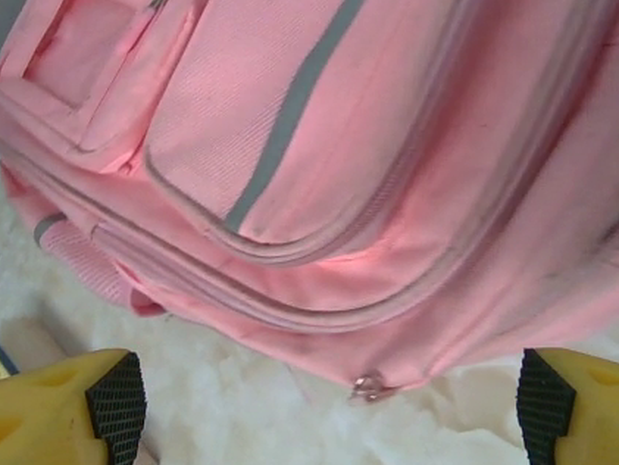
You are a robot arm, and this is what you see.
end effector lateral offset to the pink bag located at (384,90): 0.7 inches right
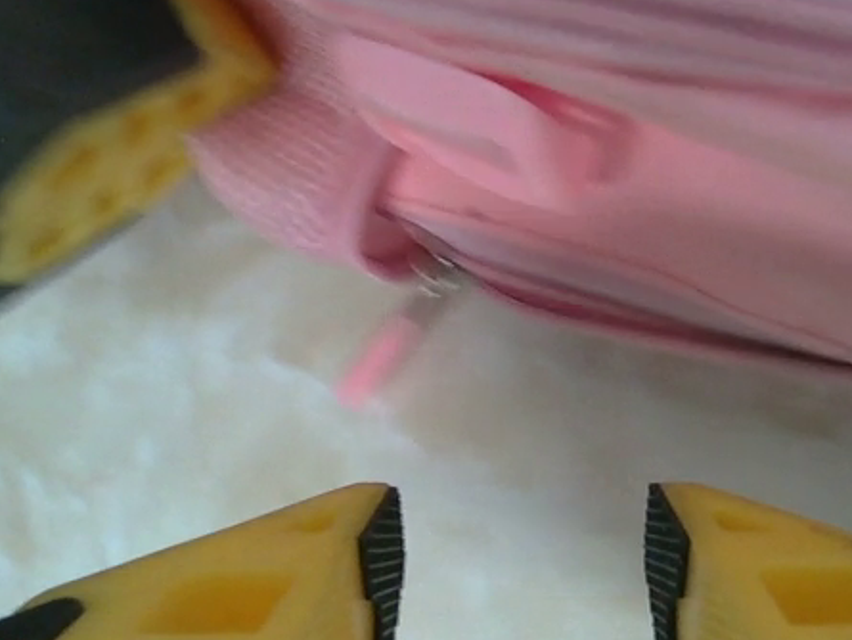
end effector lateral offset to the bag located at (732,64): 0.9 inches right
